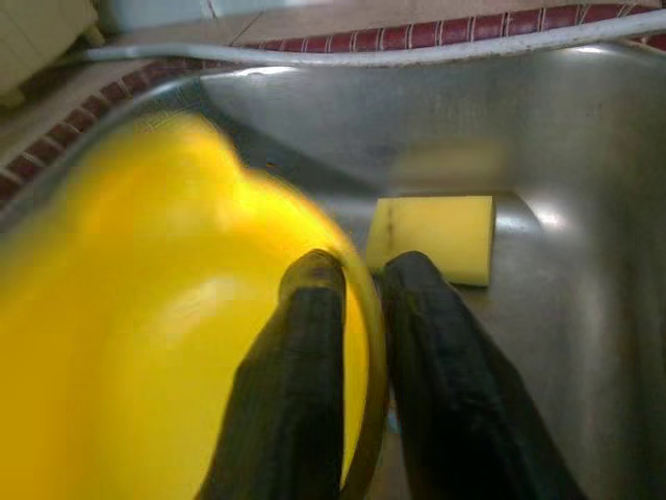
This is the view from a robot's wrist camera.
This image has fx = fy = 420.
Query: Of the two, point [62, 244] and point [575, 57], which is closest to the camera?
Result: Point [62, 244]
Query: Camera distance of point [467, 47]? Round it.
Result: Roughly 9 inches
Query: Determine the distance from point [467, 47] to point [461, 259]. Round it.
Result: Roughly 6 inches
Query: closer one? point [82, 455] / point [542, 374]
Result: Point [82, 455]
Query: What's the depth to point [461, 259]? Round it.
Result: Roughly 12 inches
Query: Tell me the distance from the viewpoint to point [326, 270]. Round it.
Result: Roughly 3 inches
